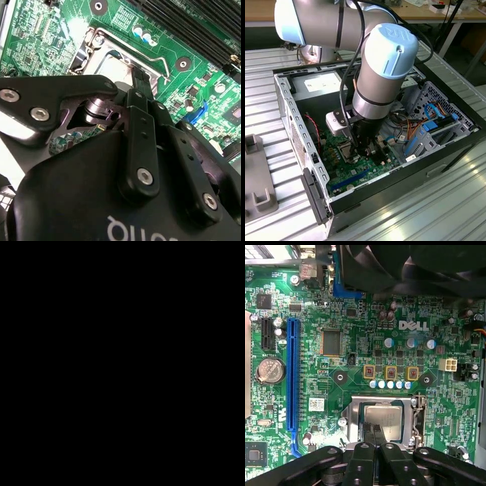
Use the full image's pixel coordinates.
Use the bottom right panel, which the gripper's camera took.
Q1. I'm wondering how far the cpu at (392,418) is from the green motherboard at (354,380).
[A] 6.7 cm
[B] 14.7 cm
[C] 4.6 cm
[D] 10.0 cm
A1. C

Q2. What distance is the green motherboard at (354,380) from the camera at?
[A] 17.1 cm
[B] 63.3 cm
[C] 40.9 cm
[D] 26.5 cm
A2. A

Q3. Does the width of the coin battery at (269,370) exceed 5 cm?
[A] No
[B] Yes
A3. A

